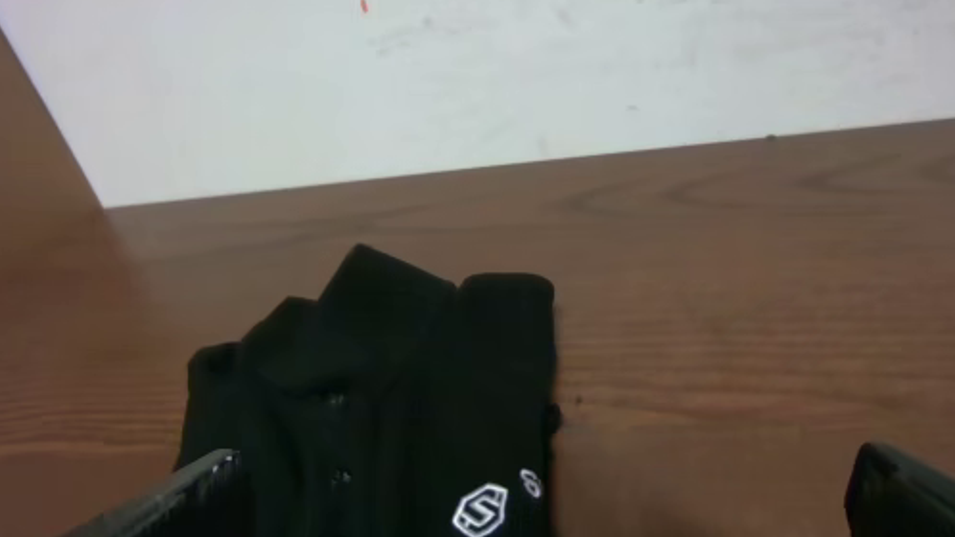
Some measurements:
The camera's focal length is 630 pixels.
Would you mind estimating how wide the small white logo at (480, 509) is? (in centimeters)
1.9 cm.
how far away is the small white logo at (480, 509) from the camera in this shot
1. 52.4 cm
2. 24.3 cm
2
